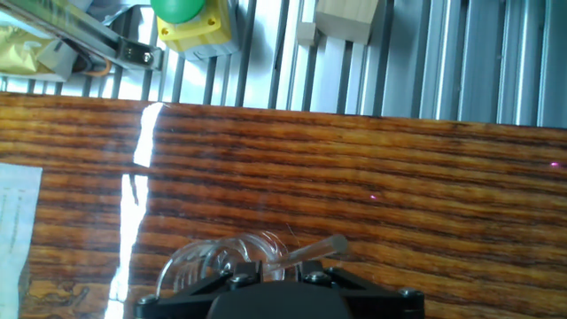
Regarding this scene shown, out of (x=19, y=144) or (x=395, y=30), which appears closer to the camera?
(x=395, y=30)

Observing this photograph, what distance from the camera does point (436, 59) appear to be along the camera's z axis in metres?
0.439

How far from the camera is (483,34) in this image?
0.433 m

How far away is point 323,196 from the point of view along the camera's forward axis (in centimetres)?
44.0

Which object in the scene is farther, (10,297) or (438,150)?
(10,297)

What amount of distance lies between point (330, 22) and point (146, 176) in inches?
10.84

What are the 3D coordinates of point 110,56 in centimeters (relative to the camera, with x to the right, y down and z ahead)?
(-19.7, -11.2, 45.1)

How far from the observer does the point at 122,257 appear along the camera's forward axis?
0.471 meters

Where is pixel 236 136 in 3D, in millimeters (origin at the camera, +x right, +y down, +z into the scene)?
(-57, -23, 464)

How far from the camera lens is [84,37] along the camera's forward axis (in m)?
0.407

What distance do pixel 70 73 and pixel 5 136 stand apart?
0.129m

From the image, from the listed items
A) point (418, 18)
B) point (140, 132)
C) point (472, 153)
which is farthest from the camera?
point (140, 132)

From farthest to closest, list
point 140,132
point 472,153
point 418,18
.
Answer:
1. point 140,132
2. point 418,18
3. point 472,153

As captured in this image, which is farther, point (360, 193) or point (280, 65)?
point (280, 65)

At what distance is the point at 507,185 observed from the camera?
410mm

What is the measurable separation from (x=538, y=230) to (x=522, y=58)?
0.179 meters

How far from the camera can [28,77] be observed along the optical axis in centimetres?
47.7

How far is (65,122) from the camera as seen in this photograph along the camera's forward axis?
504 millimetres

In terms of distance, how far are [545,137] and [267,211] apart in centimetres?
29.9

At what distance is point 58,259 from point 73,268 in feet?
0.074

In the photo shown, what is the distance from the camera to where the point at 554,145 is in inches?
16.00

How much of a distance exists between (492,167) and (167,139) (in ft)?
1.183

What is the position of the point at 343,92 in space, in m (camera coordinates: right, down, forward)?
(0.064, -0.072, 0.452)
